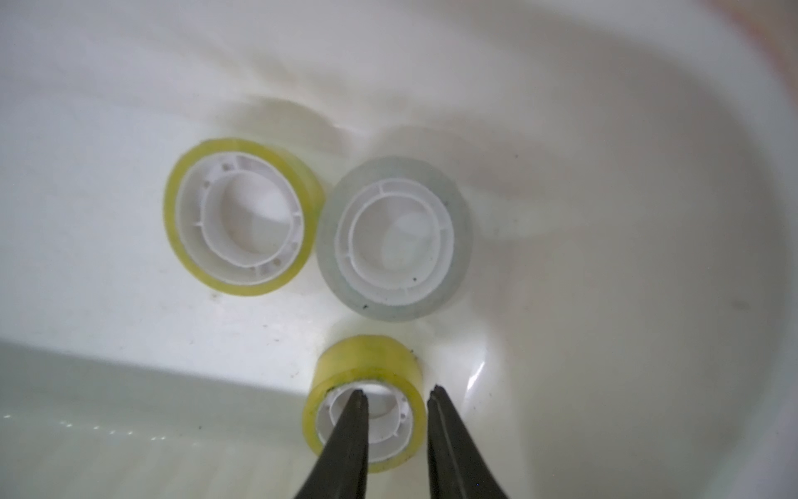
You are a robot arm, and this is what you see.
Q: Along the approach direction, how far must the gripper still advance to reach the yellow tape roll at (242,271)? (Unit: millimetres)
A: 9
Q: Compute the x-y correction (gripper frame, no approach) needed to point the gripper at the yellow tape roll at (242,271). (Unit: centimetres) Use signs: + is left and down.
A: 4.7, -4.3
